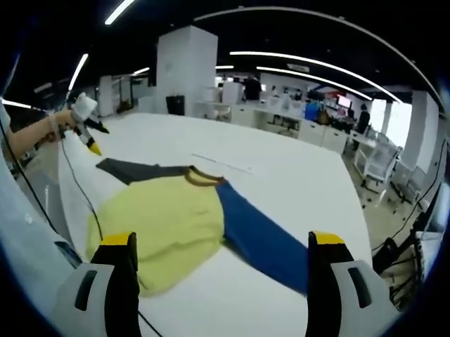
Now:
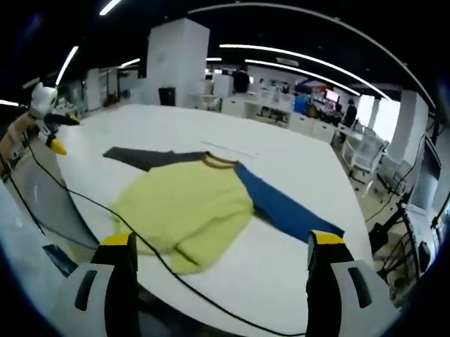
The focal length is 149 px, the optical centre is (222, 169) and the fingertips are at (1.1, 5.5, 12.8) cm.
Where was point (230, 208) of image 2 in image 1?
[198, 234]
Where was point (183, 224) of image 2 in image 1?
[143, 245]
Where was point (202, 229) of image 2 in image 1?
[160, 254]
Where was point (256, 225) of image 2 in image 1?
[223, 256]
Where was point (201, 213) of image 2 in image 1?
[164, 236]
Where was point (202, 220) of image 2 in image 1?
[162, 244]
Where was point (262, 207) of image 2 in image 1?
[233, 236]
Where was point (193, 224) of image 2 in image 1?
[153, 247]
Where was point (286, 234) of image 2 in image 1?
[255, 268]
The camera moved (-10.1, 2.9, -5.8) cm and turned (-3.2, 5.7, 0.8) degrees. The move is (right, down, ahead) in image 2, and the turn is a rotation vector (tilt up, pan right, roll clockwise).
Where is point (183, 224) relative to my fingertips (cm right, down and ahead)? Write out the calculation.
In image 1: (143, 245)
Lens distortion: too large to triangulate
Depth ≈ 29.6 cm
Right of the camera ≈ -8.2 cm
Down from the camera ≈ 11.7 cm
Offset = (right, down, depth) - fingertips = (-8.2, 11.7, 29.6) - (1.1, 5.5, 12.8) = (-9.3, 6.2, 16.8) cm
If I closed now, would that point be between the fingertips? no
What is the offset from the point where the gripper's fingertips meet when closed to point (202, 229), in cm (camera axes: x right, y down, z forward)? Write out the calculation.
In image 1: (160, 254)
Lens distortion: too large to triangulate
Depth ≈ 29.8 cm
Right of the camera ≈ -4.3 cm
Down from the camera ≈ 12.9 cm
Offset = (right, down, depth) - fingertips = (-4.3, 12.9, 29.8) - (1.1, 5.5, 12.8) = (-5.4, 7.4, 17.0) cm
If I closed now, would that point be between the fingertips? no
